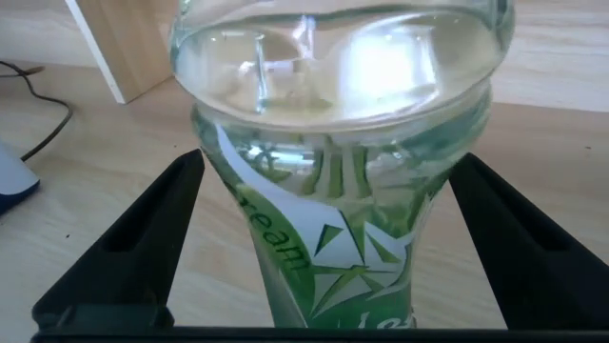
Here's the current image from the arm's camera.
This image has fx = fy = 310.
Operator: Which of the spot at pixel 43,235 and the spot at pixel 136,115 is the camera farther from?
Robot: The spot at pixel 136,115.
Operator: What's the distance to the spot at pixel 420,259 from the camera position? Roughly is fine.
Robot: Approx. 189 millimetres.
Operator: So which is further, the spot at pixel 53,257 or the spot at pixel 545,316?
Robot: The spot at pixel 53,257.
Operator: How far away does the spot at pixel 542,230 sit from the point where this was shot? Roughly is fine.
Robot: Approx. 80 millimetres.
